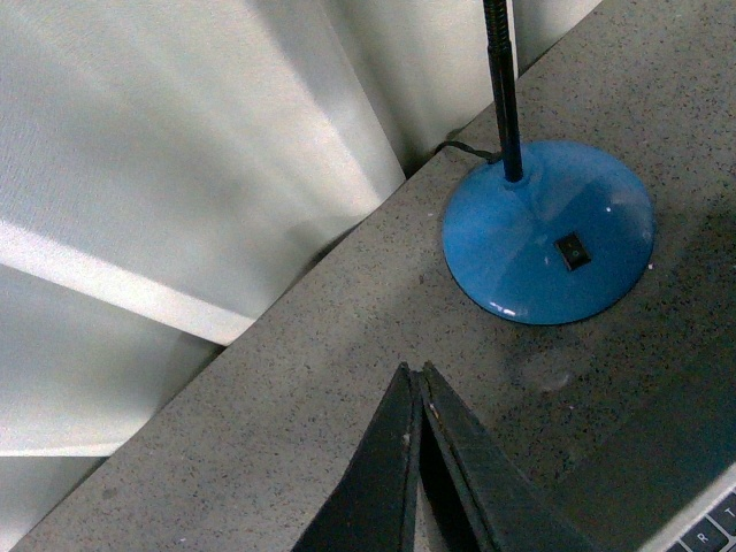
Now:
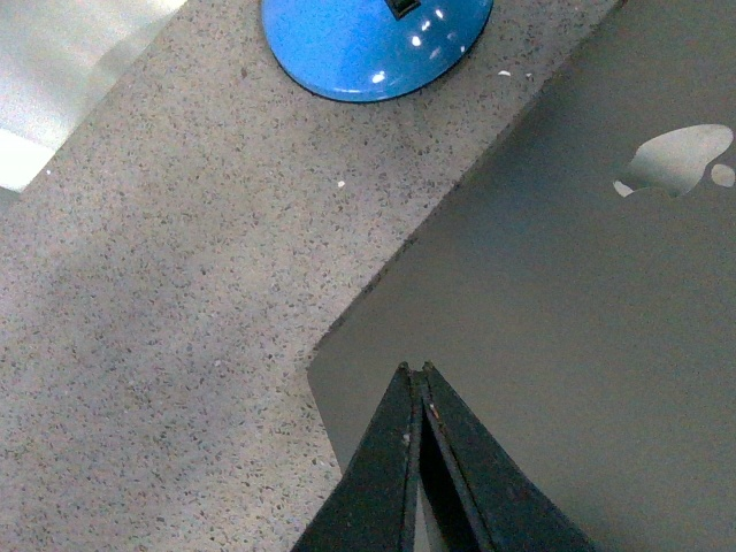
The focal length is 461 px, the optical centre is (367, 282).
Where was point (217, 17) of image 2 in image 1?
[401, 228]
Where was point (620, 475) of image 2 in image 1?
out of view
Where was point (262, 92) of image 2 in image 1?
[436, 299]
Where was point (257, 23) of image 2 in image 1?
[435, 238]
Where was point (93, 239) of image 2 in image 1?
[281, 403]
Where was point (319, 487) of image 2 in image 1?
out of view
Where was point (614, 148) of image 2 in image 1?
out of view
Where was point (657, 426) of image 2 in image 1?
out of view
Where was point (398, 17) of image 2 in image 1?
[569, 270]
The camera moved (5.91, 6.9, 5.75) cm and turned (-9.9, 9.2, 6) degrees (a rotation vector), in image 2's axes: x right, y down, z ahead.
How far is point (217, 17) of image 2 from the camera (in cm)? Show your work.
Same point in image 1: (401, 228)
Lens distortion: small
With the camera's turn undone = (401, 228) rotated by (9.9, -9.2, -6) degrees = (316, 145)
Shift in y = 145 - 17 = 128 px
Pixels from centre = 145 - 282 = -137 px
Depth = (focal length × move down - pixels from centre × move ahead) / shift = (461 × 6.9 - (-137) × 5.75) / 128 = (3180.9 - (-787.75)) / 128 = 3968.65 / 128 = 31.0 cm
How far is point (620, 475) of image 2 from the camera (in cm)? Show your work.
Same point in image 1: out of view, so can't triangulate
Depth ≈ 19.9 cm
